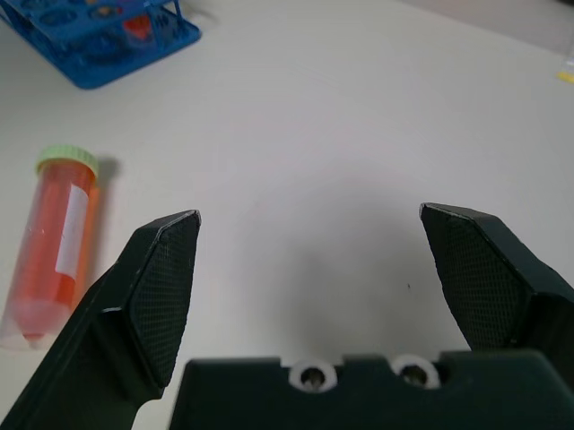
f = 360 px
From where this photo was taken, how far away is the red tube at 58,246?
18.2 cm.
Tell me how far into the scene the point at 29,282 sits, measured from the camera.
16.8 cm.
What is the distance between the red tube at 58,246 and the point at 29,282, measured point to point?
2.2 cm.
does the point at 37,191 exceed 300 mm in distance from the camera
No.
